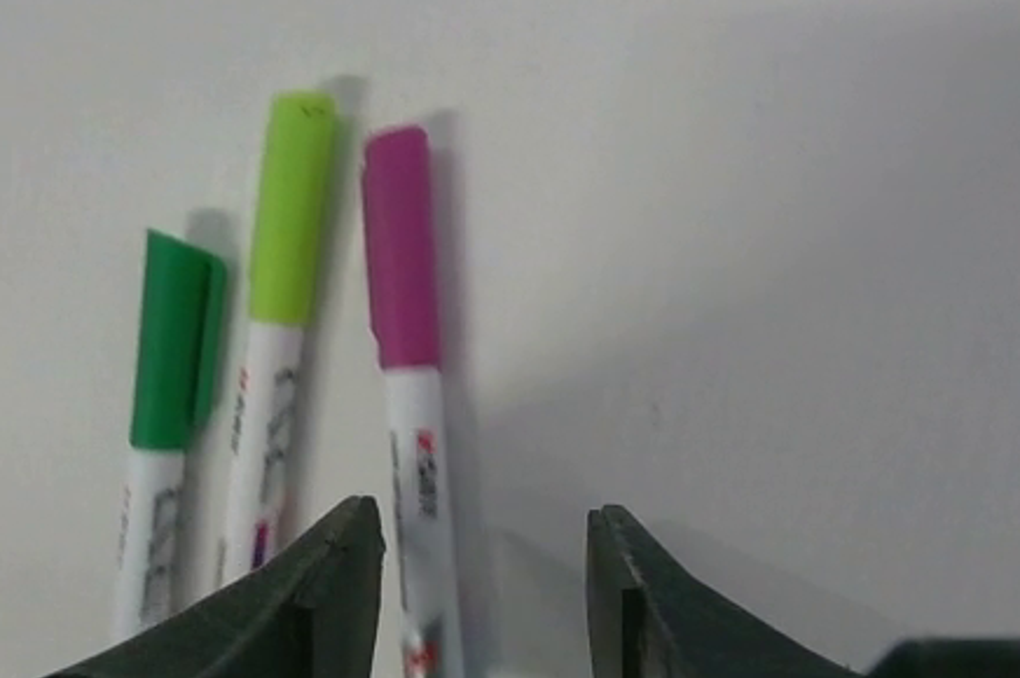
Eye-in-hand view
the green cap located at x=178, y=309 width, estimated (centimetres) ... 1.5
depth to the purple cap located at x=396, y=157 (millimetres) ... 159
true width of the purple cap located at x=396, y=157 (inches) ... 0.5
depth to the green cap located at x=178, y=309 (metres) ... 0.173
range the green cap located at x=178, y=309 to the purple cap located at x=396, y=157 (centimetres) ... 5.1
